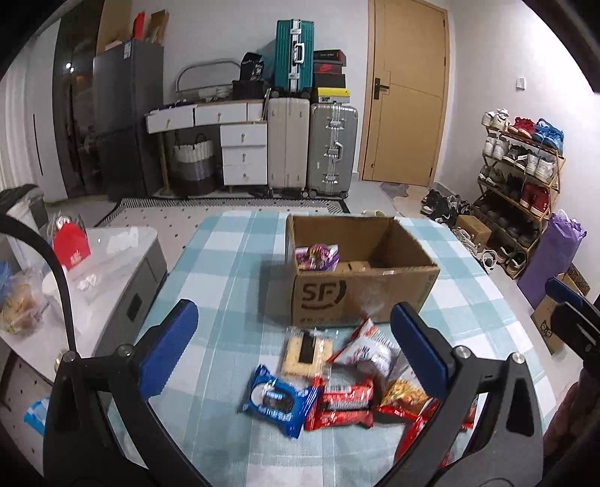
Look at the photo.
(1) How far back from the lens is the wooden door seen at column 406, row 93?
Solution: 2.09m
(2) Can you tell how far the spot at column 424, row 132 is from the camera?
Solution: 2.34m
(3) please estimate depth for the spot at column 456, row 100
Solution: 2.05m
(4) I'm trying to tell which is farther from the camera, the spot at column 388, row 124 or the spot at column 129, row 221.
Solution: The spot at column 388, row 124
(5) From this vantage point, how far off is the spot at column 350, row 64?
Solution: 1.94m
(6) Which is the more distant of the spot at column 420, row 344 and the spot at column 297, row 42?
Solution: The spot at column 297, row 42
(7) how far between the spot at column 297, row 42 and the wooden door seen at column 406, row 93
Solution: 1.44m
